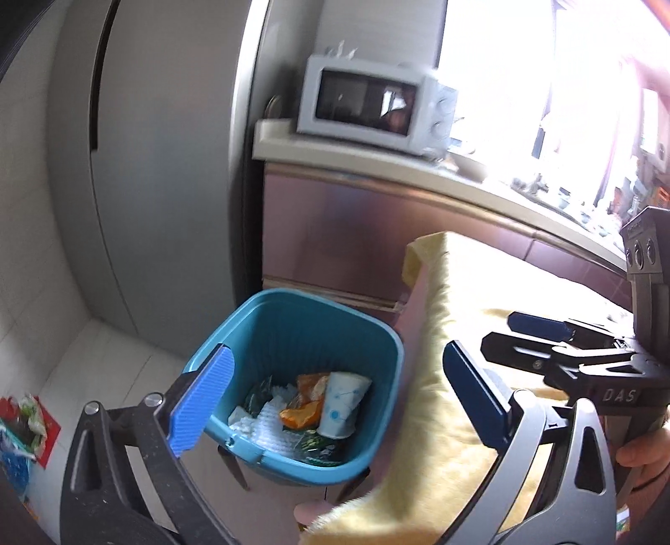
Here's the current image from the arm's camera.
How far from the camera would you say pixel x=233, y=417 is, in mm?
around 278 millimetres
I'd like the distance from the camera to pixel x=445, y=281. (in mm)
around 297 millimetres
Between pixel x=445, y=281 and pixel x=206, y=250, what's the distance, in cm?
around 51.9 centimetres
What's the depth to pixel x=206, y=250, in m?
around 0.559 metres
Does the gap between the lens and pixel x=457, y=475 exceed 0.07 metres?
yes
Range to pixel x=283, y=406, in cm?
around 31.7 centimetres
